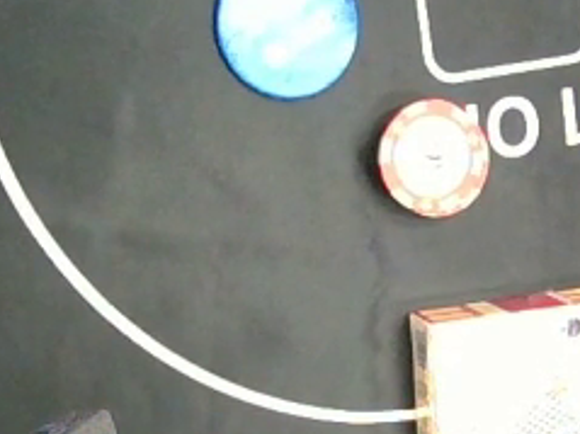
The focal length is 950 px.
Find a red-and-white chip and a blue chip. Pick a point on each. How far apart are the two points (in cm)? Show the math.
Red-and-white chip: at (435, 158), depth ≈ 34.0 cm
Blue chip: at (285, 6), depth ≈ 31.8 cm
Gap across the image ≈ 7.0 cm
Depth gap = 34.0 - 31.8 = 2.2 cm
Total distance = √(gap across the image² + depth gap²) = √(7.0² + 2.2²) = 7.3 cm
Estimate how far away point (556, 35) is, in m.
0.36
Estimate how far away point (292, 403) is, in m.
0.35
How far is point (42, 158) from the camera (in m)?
0.31
